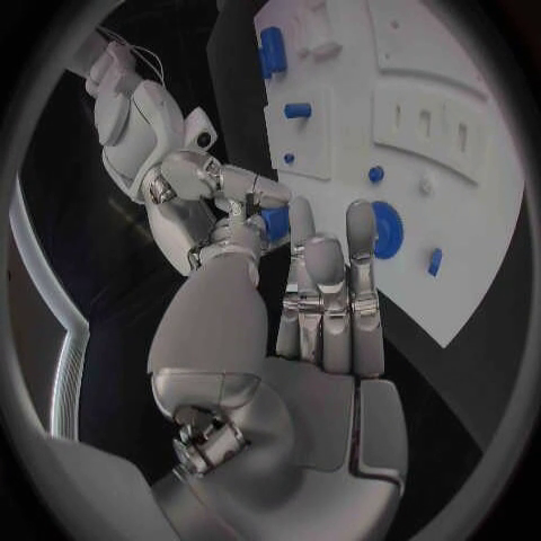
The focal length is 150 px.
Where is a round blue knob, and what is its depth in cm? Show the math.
Position in the image: (388, 220)
Endpoints: (387, 203), (389, 257)
Size in pixels = sqrt((389 - 387)**2 + (257 - 203)**2) = 54 px
True size ~ 5.2 cm
Distance from the camera = focal length * true size / size in pixels = 150 * 5.2 / 54 = 14.4 cm
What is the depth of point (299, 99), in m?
0.165
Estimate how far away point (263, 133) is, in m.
0.300
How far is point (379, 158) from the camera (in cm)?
12.8
